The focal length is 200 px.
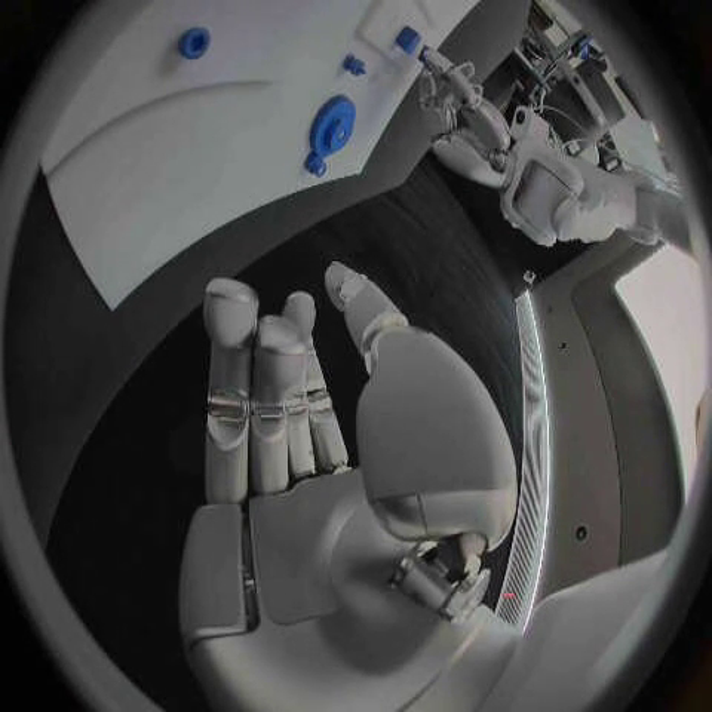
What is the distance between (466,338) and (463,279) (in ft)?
1.521

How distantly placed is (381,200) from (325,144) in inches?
44.15

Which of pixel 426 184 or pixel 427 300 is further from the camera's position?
pixel 426 184

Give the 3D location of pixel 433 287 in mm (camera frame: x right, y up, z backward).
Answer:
(505, 333, -1134)

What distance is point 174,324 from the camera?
0.188 m

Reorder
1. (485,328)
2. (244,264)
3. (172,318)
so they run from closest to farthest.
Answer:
(172,318)
(244,264)
(485,328)

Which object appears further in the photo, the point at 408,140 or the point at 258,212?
the point at 408,140

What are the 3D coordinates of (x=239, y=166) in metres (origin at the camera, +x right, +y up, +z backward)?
(-0.095, 0.128, -0.126)

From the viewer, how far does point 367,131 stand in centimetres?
22.1

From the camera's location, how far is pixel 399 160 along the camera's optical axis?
0.424 meters

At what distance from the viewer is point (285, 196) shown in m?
0.221

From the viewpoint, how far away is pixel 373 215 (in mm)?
1013

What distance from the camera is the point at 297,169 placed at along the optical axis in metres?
0.189

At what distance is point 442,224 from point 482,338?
84.7 cm

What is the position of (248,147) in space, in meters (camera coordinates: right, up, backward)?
(-0.084, 0.136, -0.118)

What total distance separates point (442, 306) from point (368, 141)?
3.391ft

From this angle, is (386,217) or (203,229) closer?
(203,229)

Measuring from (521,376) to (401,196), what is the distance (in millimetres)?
1897

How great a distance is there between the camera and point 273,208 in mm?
219

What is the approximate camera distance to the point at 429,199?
150.8cm

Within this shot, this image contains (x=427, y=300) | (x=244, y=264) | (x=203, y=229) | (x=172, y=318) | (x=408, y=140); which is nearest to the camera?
(x=203, y=229)

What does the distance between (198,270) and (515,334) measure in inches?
107.16

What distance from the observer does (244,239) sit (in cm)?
21.3
